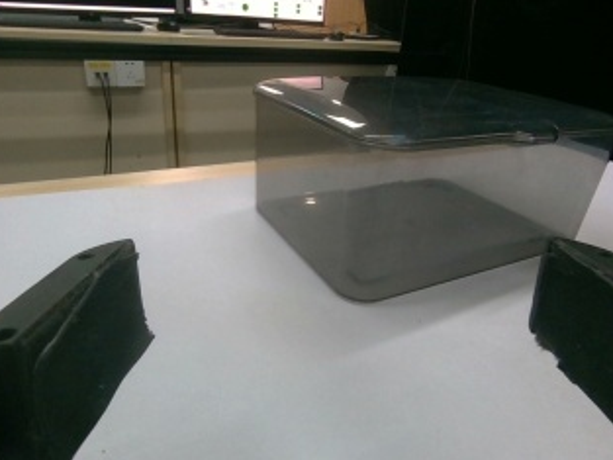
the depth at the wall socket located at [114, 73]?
1262 mm
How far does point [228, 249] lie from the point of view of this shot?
301 mm
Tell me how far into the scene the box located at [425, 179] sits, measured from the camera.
232 mm
